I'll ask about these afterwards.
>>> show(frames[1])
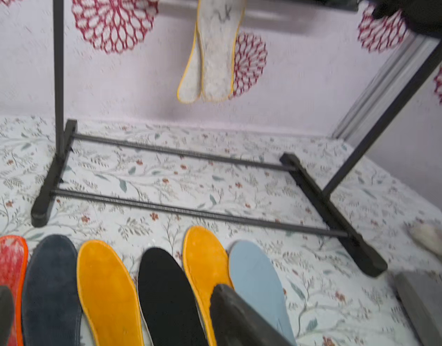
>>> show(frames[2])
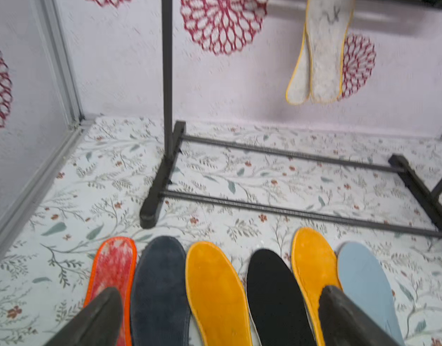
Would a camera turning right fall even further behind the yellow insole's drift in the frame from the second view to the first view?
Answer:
Yes
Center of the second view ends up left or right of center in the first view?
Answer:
Left
